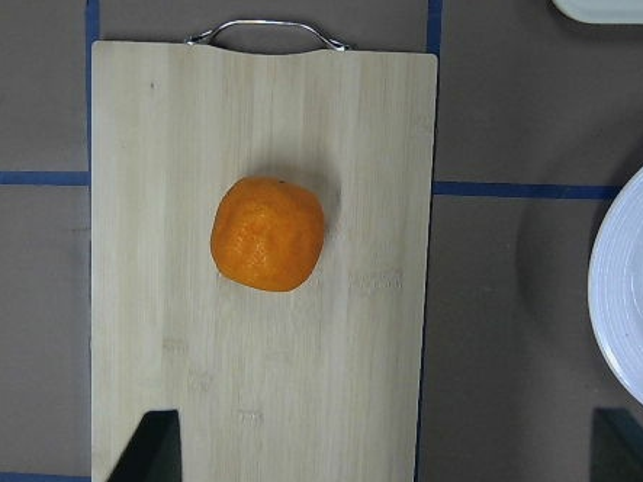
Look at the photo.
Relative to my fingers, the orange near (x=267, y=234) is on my left.
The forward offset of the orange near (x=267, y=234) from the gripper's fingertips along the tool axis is 253 mm.
